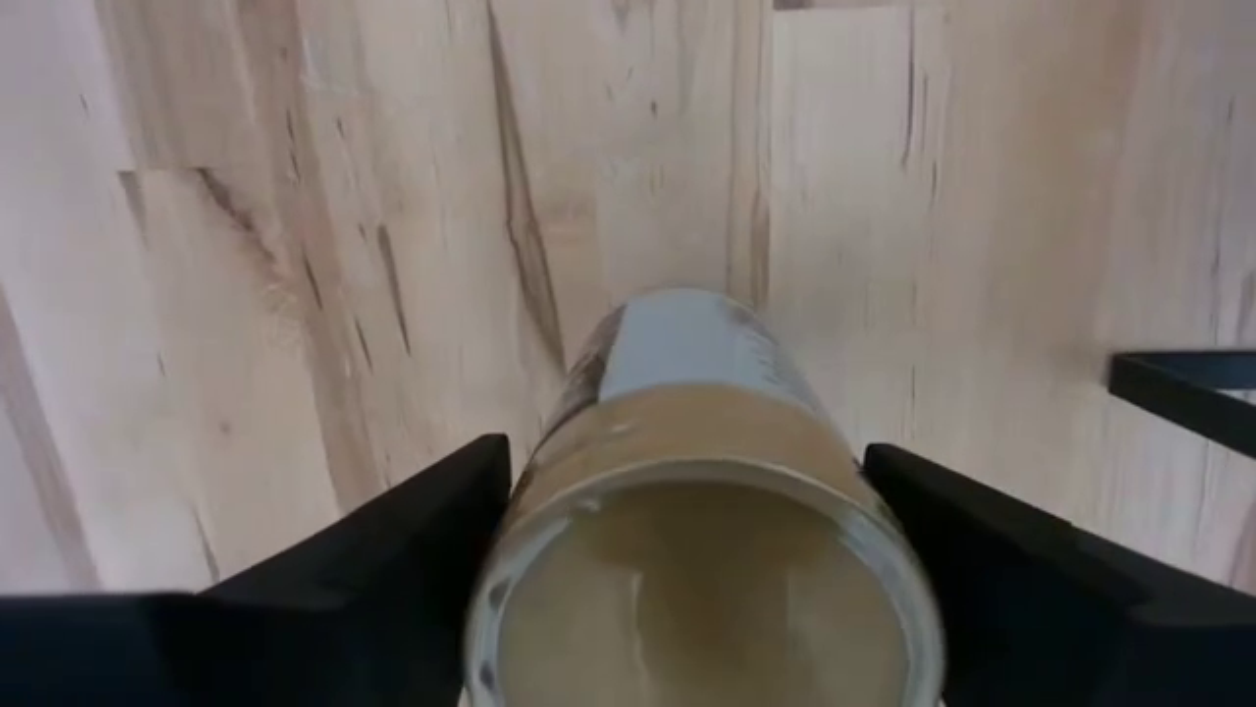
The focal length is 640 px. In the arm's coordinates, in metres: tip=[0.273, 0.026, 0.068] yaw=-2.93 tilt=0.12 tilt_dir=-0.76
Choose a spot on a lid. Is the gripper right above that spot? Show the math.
Lid: pixel (699, 588)
Where the gripper would land: (694, 467)
Gap right in the picture: about 0.000 m
Gap up in the picture: about 0.000 m
Picture right, in the arm's axes = (cos(yaw), sin(yaw)) = (cos(-2.93), sin(-2.93)) = (-0.978, -0.210)
Picture up, in the arm's axes = (-sin(yaw), cos(yaw)) = (0.210, -0.978)
Move = gap right * picture right + gap up * picture up = 0.000 * (-0.978, -0.210) + 0.000 * (0.210, -0.978) = (0.000, 0.000) m
Goal = tip + move = (0.273, 0.026) + (0.000, 0.000) = (0.273, 0.026) m
Length of the move = sqrt(0.000^2 + 0.000^2) = 0.000 m
Lined up (within 0.02 m)? 0.000 < 0.02, so yes
